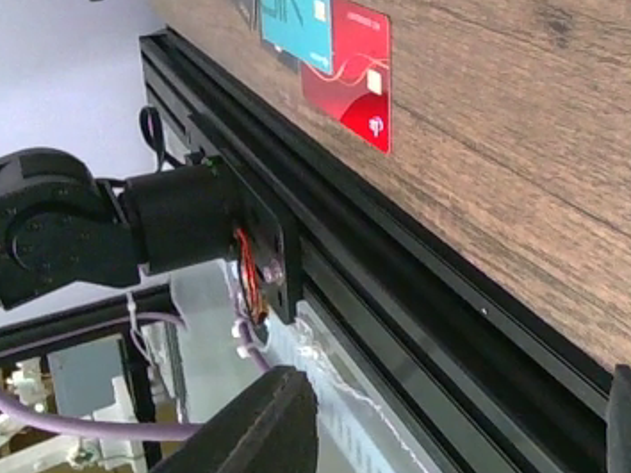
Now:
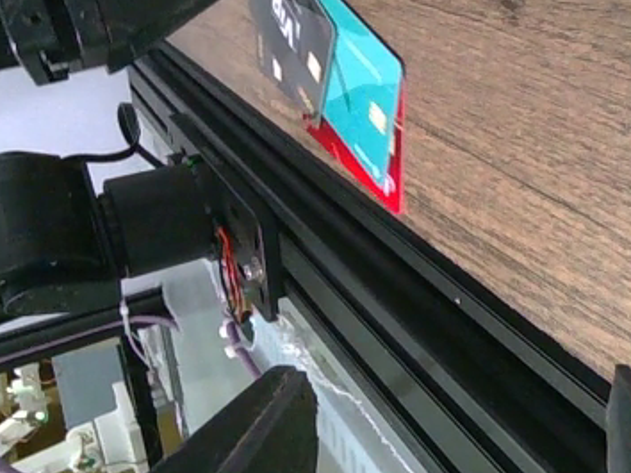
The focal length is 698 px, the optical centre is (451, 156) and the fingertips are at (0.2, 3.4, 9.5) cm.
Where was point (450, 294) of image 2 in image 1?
[476, 303]
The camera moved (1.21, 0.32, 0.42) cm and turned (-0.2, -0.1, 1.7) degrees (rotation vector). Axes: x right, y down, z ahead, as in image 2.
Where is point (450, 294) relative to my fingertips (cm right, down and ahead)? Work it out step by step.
In image 1: (476, 303)
Lens distortion: small
Without the rotation = (476, 303) rotated by (0.2, 0.1, -1.7) degrees = (482, 300)
Disparity in x = 482 − 450 = 32 px
Pixels from centre = 482 − 451 = 31 px
Depth = (focal length × move right − pixels from centre × move ahead) ÷ disparity = (698 × 1.21 − 31 × 0.42) ÷ 32 = (844.58 − 13.02) ÷ 32 = 831.56 ÷ 32 = 26.0 cm
Right of the camera = (x − centre x) × depth ÷ focal length = (450 − 451) × 26.0 ÷ 698 = 0.0 cm
Down from the camera = (y − centre y) × depth ÷ focal length = (294 − 156) × 26.0 ÷ 698 = 5.1 cm
Offset = (right, down, depth) − fingertips = (0.0, 5.1, 26.0) − (0.2, 3.4, 9.5) = (-0.2, 1.7, 16.5) cm
Between the fingers? no
